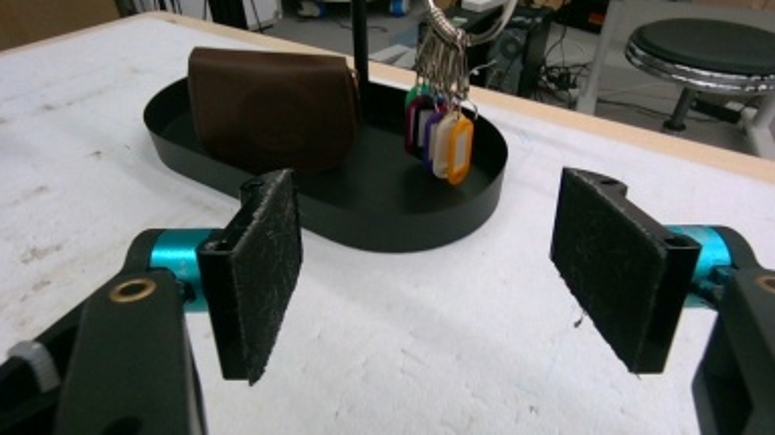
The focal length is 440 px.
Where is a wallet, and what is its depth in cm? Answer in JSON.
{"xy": [274, 106], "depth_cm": 28.1}
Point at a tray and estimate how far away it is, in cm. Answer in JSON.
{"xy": [432, 217], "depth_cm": 24.7}
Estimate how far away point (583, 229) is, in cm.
9.9
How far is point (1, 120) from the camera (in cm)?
39.4
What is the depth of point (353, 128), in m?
0.30
